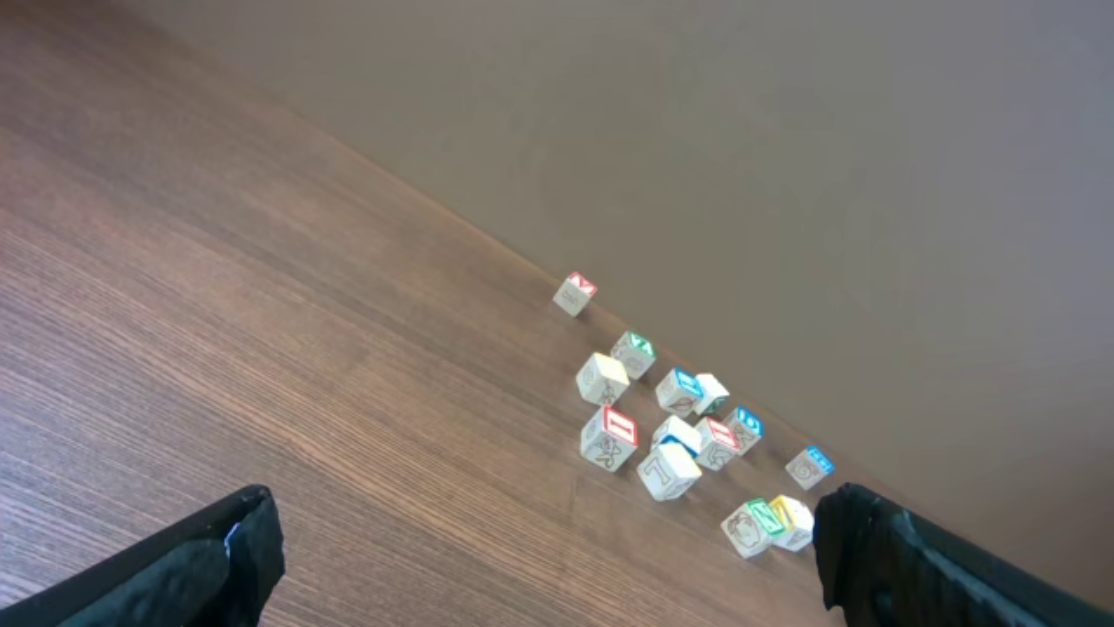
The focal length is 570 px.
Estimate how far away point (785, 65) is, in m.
0.522
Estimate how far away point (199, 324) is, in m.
0.309
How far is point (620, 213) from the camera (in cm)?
60.0
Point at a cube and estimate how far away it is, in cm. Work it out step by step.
Position in the image: (610, 434)
Edges: (591, 460), (627, 416)
Size in the image = sqrt((627 - 591)**2 + (460 - 416)**2) = 57 px
Physical size ~ 4.2 cm
Distance = focal length * physical size / size in the image = 570 * 4.2 / 57 = 42.0 cm
